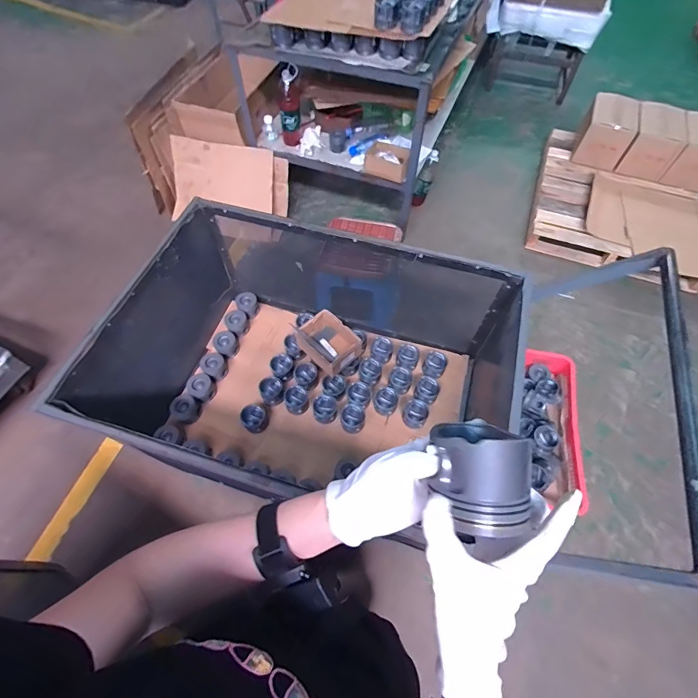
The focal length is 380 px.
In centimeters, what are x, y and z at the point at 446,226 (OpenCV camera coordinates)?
(58.9, -74.0, 230.0)

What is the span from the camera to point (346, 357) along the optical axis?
1332mm

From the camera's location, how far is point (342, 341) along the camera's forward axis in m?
1.431

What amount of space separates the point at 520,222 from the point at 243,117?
1571 millimetres

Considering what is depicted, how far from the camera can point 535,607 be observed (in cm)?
119.7

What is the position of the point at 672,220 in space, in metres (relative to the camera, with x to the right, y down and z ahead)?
(1.637, -0.652, 1.922)

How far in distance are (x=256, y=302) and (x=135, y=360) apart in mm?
552

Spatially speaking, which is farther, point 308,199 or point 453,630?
point 308,199

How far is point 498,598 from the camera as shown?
0.302 m

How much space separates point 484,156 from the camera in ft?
7.644

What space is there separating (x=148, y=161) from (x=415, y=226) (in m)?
1.491

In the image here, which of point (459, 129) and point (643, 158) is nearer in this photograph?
point (643, 158)

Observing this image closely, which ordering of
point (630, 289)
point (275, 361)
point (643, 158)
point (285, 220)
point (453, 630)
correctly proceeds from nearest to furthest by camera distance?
point (453, 630)
point (285, 220)
point (275, 361)
point (630, 289)
point (643, 158)

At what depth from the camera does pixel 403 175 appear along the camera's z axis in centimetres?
175.9

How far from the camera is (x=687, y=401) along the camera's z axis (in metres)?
0.686

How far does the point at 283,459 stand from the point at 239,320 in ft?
1.907

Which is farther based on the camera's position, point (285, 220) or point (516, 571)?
point (285, 220)

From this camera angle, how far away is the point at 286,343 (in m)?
1.468

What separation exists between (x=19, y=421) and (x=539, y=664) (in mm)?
2092

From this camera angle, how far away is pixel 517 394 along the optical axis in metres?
0.917

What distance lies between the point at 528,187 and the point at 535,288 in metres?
1.439

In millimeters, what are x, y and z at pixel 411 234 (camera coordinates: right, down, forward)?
(385, -703, 2333)

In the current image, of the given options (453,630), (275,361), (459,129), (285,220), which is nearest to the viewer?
(453,630)
